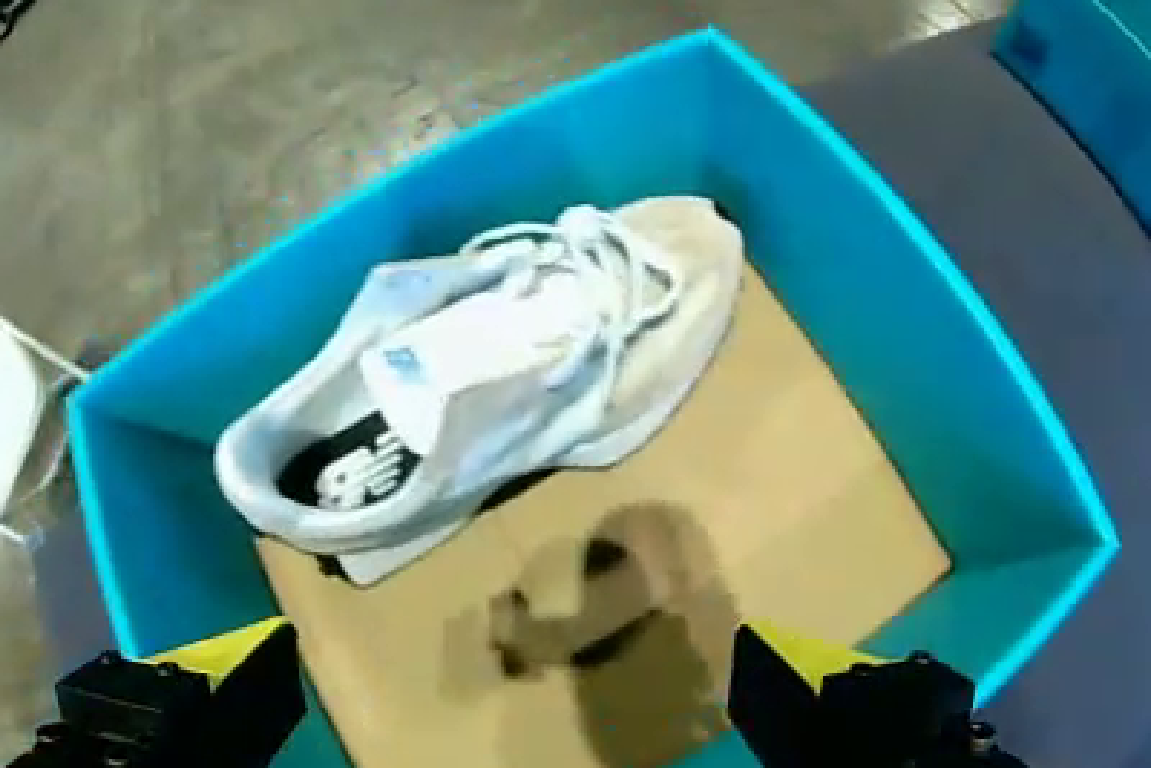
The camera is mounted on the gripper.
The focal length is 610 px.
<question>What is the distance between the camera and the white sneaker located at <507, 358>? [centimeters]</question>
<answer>About 26.0 cm</answer>
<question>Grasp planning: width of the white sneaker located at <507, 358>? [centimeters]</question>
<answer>About 10.4 cm</answer>
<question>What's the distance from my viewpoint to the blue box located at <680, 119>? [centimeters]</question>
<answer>About 29.0 cm</answer>
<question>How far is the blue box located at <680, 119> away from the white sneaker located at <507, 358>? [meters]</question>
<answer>About 0.161 m</answer>
